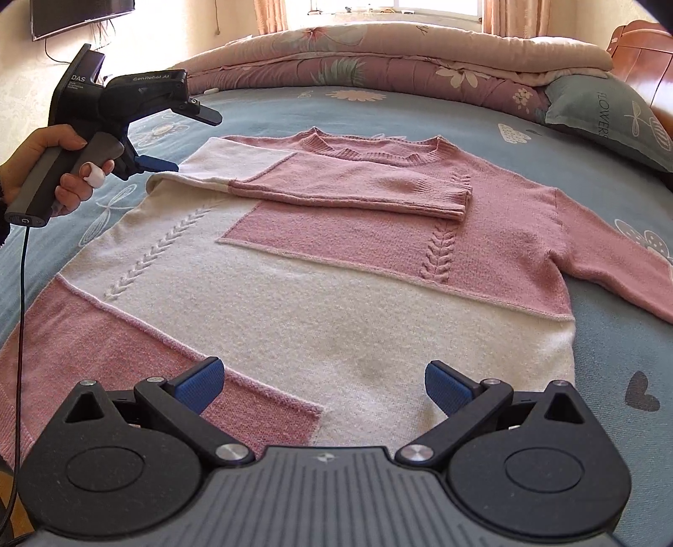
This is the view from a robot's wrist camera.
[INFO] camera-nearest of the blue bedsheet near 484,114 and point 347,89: The blue bedsheet near 484,114
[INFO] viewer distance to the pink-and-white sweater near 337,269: 21.5 cm
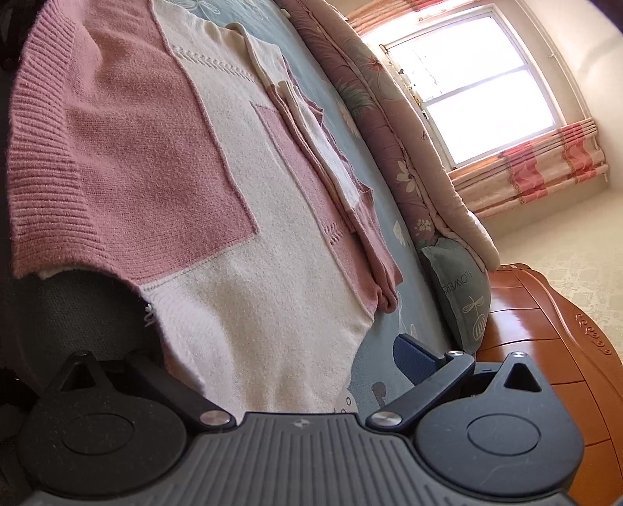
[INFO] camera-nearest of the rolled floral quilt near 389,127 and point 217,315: Point 217,315
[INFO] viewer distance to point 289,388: 18.0 cm
